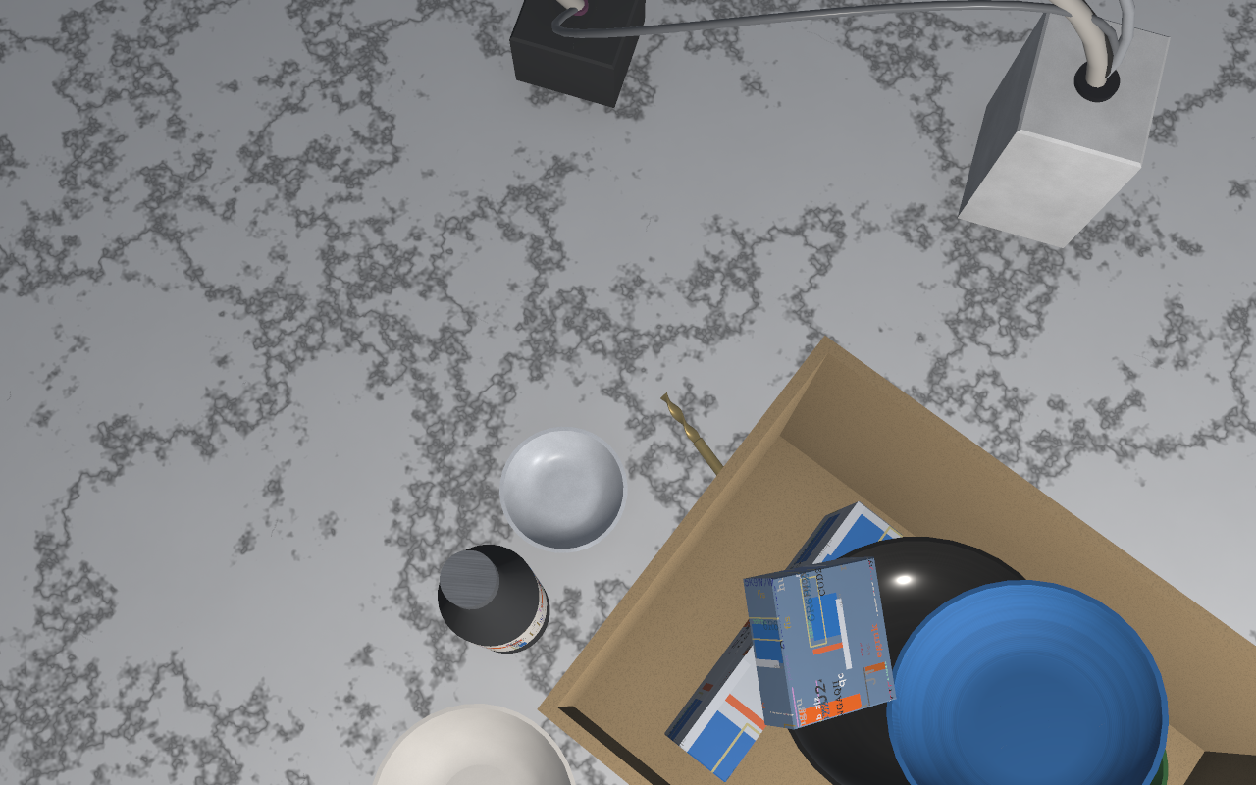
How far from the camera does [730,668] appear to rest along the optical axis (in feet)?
2.53

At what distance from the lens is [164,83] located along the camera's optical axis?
3.157 ft

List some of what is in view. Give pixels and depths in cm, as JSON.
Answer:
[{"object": "box", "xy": [818, 641], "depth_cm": 65.2}]

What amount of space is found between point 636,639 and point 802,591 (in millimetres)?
229

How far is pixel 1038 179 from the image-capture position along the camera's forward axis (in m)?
0.84

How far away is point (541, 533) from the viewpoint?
0.86 metres

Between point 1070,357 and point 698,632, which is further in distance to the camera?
point 1070,357

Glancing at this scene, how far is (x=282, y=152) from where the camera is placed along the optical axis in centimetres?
94.8

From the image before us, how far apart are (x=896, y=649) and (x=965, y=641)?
6.5 cm

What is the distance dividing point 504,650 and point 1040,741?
337mm

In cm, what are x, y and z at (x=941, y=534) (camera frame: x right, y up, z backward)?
(21.5, -9.7, -82.4)

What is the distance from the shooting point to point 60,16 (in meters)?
0.98

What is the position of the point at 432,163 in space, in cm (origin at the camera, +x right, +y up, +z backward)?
(-15.4, 18.0, -94.6)

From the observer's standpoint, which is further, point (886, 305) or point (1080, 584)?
point (886, 305)

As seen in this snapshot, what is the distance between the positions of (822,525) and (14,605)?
1.900ft

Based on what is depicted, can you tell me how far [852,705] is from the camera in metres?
0.66

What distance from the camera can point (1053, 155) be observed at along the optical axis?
807 millimetres

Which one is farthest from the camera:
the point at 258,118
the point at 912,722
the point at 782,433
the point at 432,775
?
the point at 258,118
